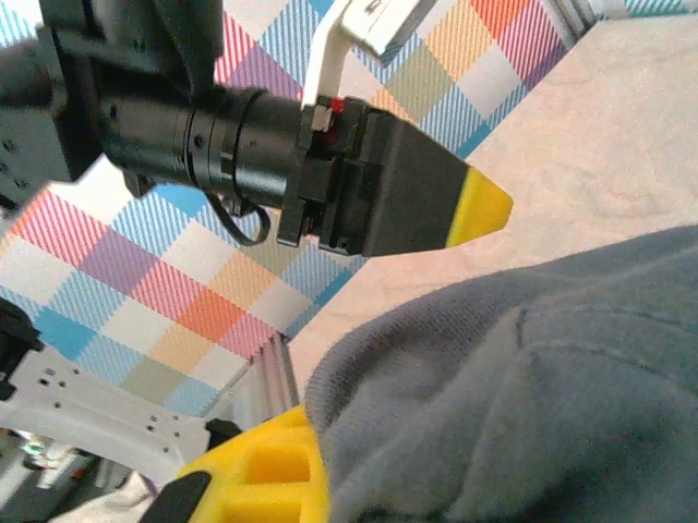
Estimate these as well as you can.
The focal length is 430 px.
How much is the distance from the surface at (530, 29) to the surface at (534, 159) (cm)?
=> 26.8cm
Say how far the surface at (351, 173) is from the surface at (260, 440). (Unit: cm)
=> 13.1cm
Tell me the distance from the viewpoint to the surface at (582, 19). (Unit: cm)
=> 65.9cm
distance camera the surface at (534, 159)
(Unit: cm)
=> 55.5cm
